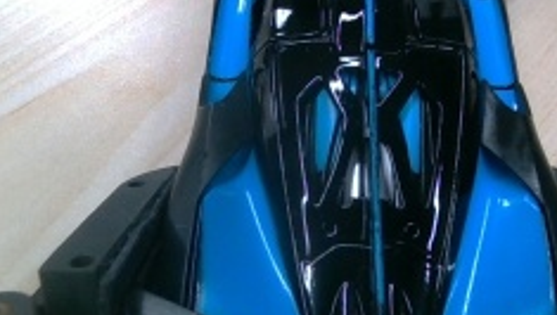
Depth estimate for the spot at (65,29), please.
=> 0.143 metres, roughly.
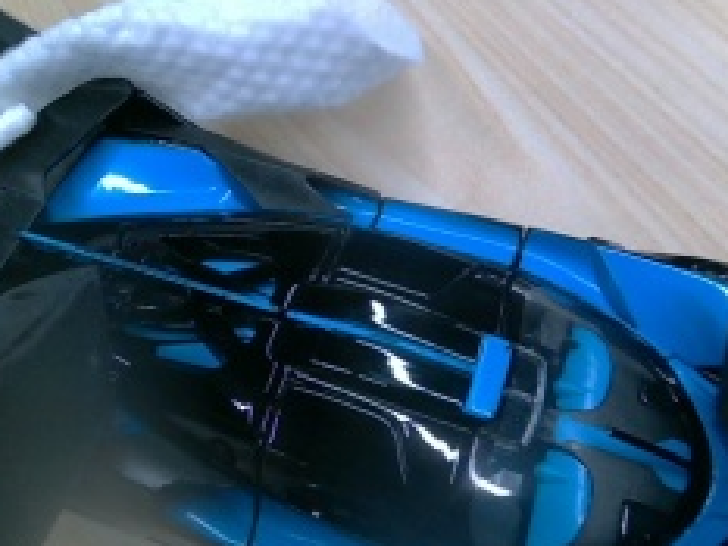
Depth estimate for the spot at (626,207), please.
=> 0.141 metres, roughly.
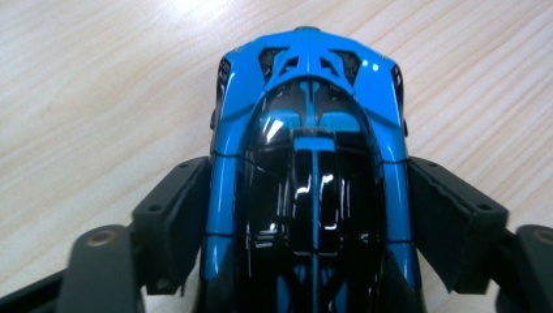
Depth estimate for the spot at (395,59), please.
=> 0.133 metres, roughly.
